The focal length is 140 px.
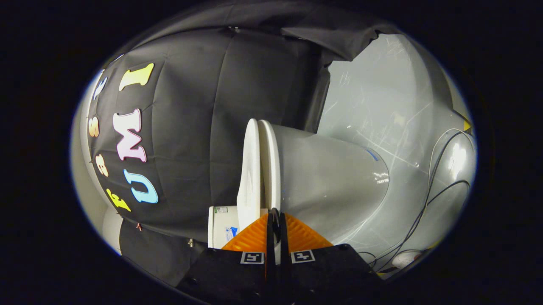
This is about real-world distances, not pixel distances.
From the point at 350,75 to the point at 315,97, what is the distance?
0.25 metres

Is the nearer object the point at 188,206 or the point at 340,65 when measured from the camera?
the point at 340,65

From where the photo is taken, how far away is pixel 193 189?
0.74 m

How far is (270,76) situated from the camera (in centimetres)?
57.0

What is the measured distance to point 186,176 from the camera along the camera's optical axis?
0.69 m

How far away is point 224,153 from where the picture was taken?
697 mm

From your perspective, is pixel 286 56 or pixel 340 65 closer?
pixel 340 65

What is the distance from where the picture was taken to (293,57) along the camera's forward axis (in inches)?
21.18

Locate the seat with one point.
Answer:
(270,165)

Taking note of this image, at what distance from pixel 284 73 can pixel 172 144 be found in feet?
2.36

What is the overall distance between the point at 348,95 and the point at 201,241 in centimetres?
170.7

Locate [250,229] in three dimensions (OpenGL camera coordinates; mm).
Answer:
(-21, -70, -102)

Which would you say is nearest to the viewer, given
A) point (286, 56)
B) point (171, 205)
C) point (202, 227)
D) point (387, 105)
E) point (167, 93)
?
point (387, 105)

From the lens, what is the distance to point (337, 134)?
21.22 inches

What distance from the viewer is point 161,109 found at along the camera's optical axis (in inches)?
19.18

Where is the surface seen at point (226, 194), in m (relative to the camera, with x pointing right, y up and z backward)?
(-0.309, -0.266, -0.818)

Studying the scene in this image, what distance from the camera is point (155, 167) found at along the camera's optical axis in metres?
0.61

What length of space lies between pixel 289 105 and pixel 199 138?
0.50 meters

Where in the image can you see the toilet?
(331, 178)
